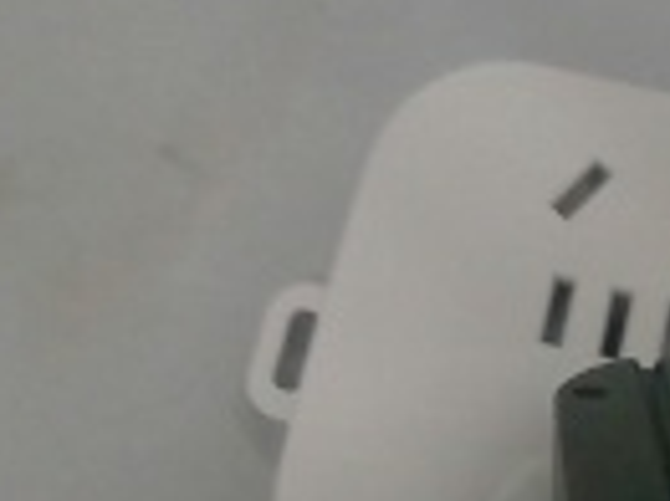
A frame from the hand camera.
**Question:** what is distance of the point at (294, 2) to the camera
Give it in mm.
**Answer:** 169 millimetres.

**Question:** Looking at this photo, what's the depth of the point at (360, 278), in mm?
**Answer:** 121 millimetres.

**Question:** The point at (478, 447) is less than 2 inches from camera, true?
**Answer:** No.

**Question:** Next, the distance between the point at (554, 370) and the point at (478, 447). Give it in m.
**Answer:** 0.012 metres.

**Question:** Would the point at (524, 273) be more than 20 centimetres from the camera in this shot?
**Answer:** No.

